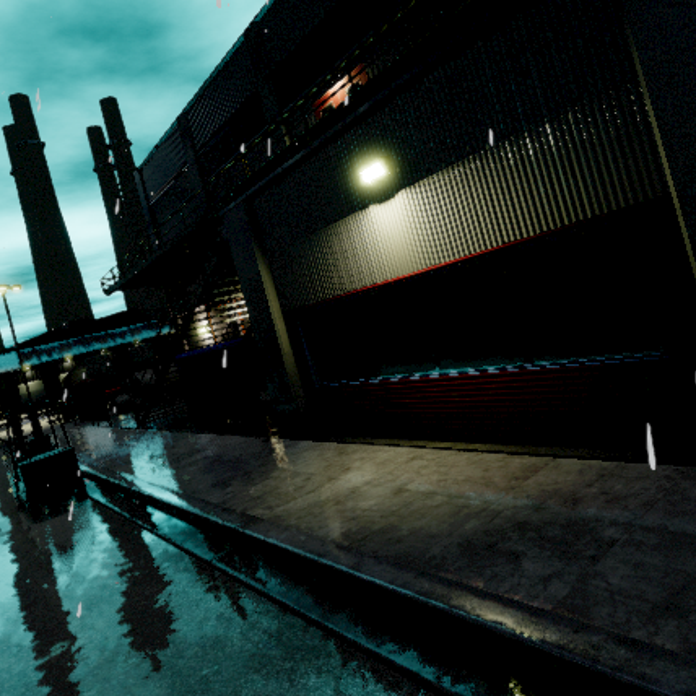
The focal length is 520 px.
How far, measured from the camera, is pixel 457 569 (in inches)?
170

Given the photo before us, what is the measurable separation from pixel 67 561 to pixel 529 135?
8.27 meters

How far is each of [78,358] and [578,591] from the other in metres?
74.7

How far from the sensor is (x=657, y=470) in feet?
17.3

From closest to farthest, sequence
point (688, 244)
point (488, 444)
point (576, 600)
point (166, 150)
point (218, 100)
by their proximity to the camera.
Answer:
point (576, 600), point (688, 244), point (488, 444), point (218, 100), point (166, 150)

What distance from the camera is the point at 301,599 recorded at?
15.7 ft

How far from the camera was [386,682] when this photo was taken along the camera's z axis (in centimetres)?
366

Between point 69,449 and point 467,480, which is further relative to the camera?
point 69,449

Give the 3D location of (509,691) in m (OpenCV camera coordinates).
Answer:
(0.91, 1.98, 3.29)

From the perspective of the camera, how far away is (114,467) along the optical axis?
1198cm

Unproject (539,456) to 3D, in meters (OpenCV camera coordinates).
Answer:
(2.29, 1.29, 6.76)

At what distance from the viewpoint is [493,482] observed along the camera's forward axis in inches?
232

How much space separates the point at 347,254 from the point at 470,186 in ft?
8.46

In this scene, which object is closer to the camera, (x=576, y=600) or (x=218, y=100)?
(x=576, y=600)

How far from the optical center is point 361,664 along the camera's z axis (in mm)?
3887

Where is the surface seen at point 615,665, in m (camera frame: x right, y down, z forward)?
(1.38, 1.65, 3.02)

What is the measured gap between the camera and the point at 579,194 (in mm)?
5803

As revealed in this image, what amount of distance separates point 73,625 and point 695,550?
564cm

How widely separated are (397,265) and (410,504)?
3.62 metres

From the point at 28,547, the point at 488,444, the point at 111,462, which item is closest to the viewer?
the point at 488,444

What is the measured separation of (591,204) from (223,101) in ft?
74.8

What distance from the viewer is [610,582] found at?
148 inches

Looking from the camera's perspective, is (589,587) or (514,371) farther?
(514,371)
